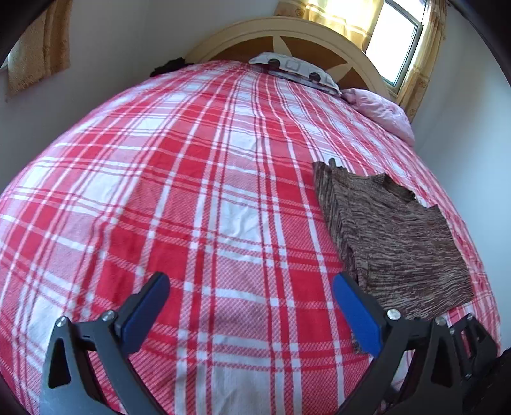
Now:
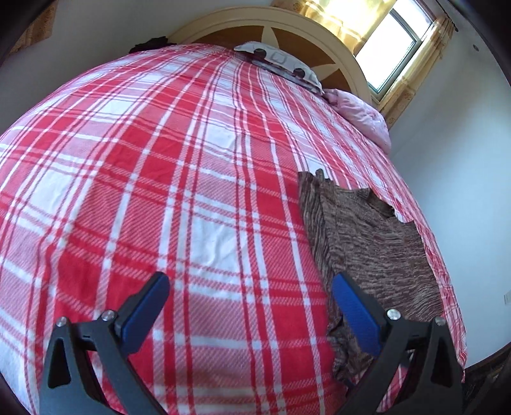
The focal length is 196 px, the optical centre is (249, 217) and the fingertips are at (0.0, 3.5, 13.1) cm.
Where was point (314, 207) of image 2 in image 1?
[328, 190]
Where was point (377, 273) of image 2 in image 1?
[394, 248]
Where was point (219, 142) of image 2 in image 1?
[241, 145]
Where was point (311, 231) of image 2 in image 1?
[325, 210]
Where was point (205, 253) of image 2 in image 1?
[231, 227]
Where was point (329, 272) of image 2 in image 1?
[343, 243]
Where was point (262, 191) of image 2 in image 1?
[281, 180]
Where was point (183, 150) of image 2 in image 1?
[211, 153]
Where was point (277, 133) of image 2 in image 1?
[294, 133]
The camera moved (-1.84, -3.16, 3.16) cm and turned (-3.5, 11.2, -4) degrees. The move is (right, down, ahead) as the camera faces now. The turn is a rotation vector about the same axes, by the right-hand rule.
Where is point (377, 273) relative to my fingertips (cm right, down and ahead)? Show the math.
Same point in image 1: (394, 248)
Lens distortion: too large to triangulate
Depth ≈ 20.2 cm
Right of the camera ≈ 16.1 cm
Down from the camera ≈ 7.1 cm
From the fingertips = (right, down, depth) - fingertips = (16.1, 7.1, 20.2) - (0.0, 3.5, 13.1) = (16.1, 3.6, 7.1) cm
If I closed now, would that point be between the fingertips? no
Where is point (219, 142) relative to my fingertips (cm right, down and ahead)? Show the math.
Same point in image 1: (241, 145)
Lens distortion: small
With the camera's turn undone = (241, 145) rotated by (3.5, -11.2, 4) degrees = (207, 127)
Parallax in y = 127 - 142 = -15 px
Pixels from centre = 127 - 217 = -90 px
Depth = (focal length × move down - pixels from centre × move ahead) / parallax = (196 × (-3.16) - (-90) × 3.16) / (-15) = (-619.36 - (-284.4)) / (-15) = -334.96 / (-15) = 22.3 cm
Right of the camera ≈ -3.7 cm
Down from the camera ≈ -9.0 cm
From the fingertips = (right, down, depth) - fingertips = (-3.7, -9.0, 22.3) - (0.0, 3.5, 13.1) = (-3.7, -12.5, 9.2) cm
If I closed now, would that point be between the fingertips? no
